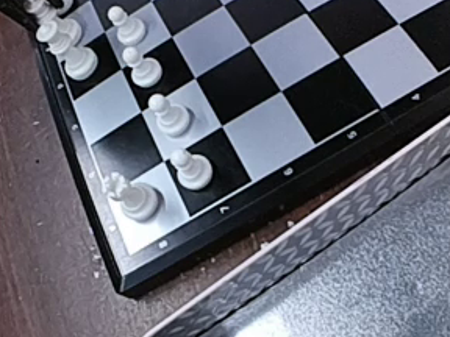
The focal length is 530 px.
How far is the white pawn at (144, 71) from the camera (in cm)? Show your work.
Actual span ~ 2.0 cm
Edge pixels: (124, 59), (158, 79)
Span in pixels = sqrt((158 - 124)**2 + (79 - 59)**2) = 39 px
Depth = focal length * actual span / span in pixels = 530 * 2.0 / 39 = 27.2 cm
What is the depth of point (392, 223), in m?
0.21
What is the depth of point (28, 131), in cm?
30.1
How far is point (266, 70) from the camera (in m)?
0.24
